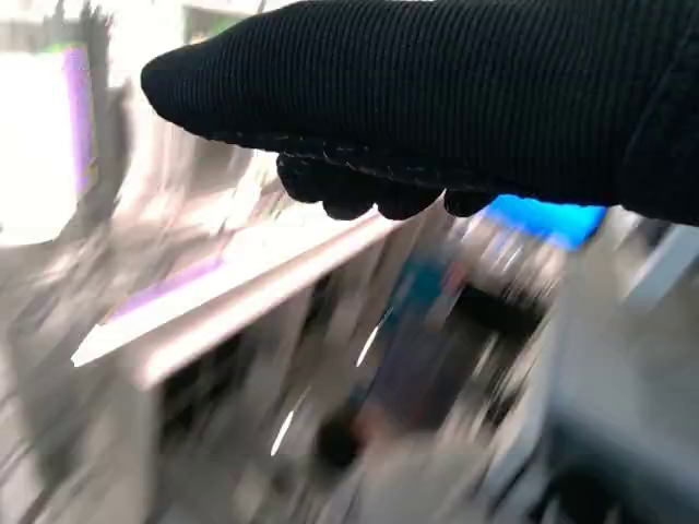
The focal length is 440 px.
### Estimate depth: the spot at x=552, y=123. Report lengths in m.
0.050 m

